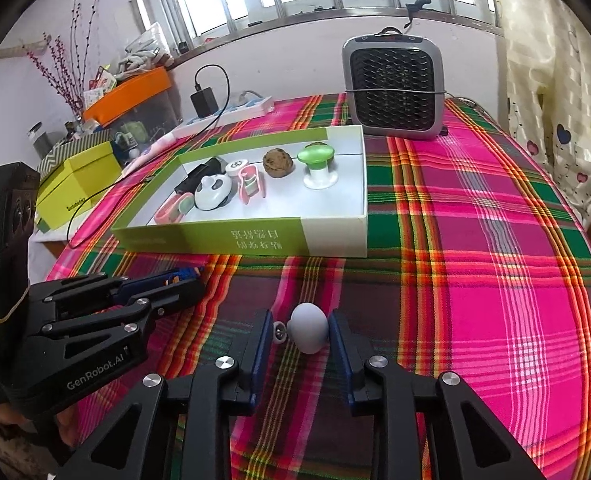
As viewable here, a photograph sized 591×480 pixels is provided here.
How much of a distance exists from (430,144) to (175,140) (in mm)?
507

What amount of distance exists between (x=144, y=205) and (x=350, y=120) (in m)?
0.306

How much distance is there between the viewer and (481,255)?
132mm

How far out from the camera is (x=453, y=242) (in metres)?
0.145

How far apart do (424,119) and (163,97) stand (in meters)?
0.686

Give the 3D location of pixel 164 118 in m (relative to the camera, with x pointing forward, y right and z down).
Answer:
(0.584, -0.387, -0.365)

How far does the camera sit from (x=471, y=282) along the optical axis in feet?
0.400

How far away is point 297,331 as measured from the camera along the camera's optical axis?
0.111 m

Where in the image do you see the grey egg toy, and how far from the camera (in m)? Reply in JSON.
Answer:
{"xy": [310, 331], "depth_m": 0.109}

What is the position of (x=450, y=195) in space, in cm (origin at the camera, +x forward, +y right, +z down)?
(17.8, 13.4, -4.1)

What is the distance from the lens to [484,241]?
0.455ft

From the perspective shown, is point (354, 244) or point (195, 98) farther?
point (195, 98)

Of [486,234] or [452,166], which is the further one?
[452,166]

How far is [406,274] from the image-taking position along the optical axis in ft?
0.456

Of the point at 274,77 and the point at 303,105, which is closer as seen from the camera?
the point at 303,105

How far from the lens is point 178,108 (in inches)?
24.95

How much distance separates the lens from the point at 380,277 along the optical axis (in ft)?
0.466

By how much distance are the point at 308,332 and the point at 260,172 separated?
0.654 feet
